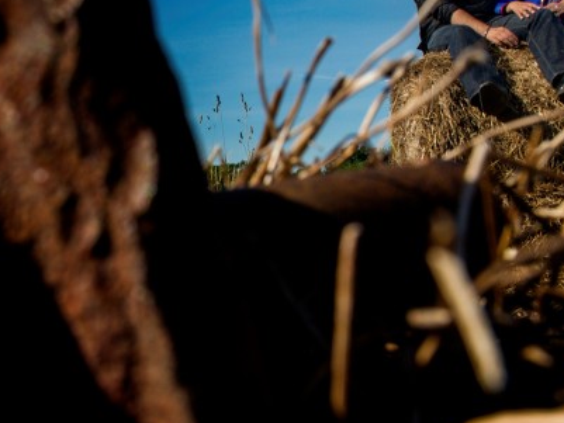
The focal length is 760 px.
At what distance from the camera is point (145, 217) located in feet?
2.41

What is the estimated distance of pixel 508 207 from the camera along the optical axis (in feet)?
5.13

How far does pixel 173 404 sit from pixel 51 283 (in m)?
0.17

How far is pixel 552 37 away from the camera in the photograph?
246 inches

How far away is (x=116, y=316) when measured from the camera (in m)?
0.73

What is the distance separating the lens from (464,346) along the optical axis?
1.14 metres

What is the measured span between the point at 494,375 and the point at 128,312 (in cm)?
32

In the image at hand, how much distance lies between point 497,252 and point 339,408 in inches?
23.6

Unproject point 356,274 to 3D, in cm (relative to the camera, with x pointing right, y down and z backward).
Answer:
(10, 9, -113)

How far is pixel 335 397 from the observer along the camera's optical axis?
89 centimetres

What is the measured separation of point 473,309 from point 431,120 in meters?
5.78

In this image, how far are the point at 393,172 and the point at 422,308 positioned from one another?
23 centimetres

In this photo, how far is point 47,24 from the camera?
28.9 inches

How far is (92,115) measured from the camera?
2.44 feet

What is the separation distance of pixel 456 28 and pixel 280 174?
5.19 m

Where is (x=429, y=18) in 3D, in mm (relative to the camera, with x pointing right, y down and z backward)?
(1163, -1585, -6664)

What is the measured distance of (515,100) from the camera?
21.0 feet

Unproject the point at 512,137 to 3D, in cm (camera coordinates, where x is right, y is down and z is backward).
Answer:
(171, -57, -632)
